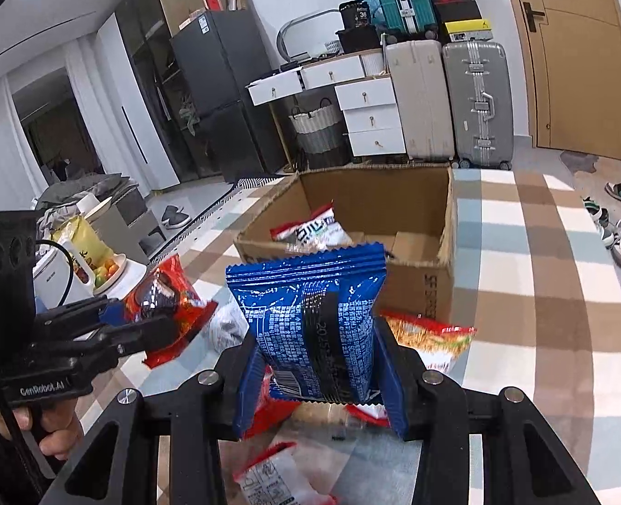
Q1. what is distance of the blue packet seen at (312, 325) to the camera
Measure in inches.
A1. Around 4 inches.

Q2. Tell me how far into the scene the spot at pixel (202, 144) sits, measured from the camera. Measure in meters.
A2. Around 2.49 meters.

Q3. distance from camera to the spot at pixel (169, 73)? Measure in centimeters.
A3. Around 208 centimeters.

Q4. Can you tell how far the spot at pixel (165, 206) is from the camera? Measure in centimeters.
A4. Around 267 centimeters.

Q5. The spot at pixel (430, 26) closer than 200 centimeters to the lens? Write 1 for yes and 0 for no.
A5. 1

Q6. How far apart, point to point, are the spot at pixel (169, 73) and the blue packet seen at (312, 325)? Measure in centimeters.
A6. Around 300 centimeters.

